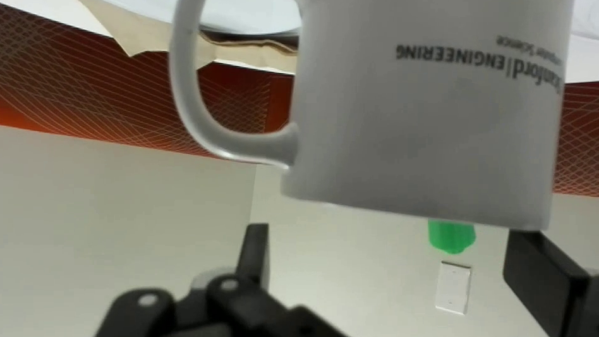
Prompt: i need the depth for the point at column 473, row 87
Give it in millimetres. Digits only.
Response: 127

Prompt: i need the depth for the point at column 372, row 163
Give it in millimetres. Digits only.
Response: 129

Prompt: i need the depth for the point at column 296, row 87
Give it in millimetres. Digits only.
Response: 155

Prompt: i need the depth for the point at column 14, row 90
Give it in millimetres. Digits only.
Response: 867

Prompt: i need the depth for the point at column 169, row 146
Give it in millimetres. Digits only.
Response: 1168

